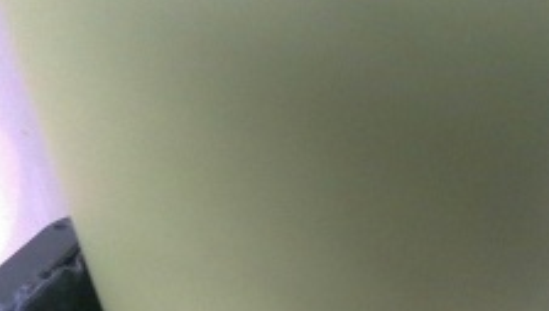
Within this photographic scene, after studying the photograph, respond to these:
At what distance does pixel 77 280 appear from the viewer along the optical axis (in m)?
0.075

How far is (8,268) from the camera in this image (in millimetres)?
73

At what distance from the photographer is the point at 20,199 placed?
0.310 feet

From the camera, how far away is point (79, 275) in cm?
7.6

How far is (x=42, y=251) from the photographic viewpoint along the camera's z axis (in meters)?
0.078
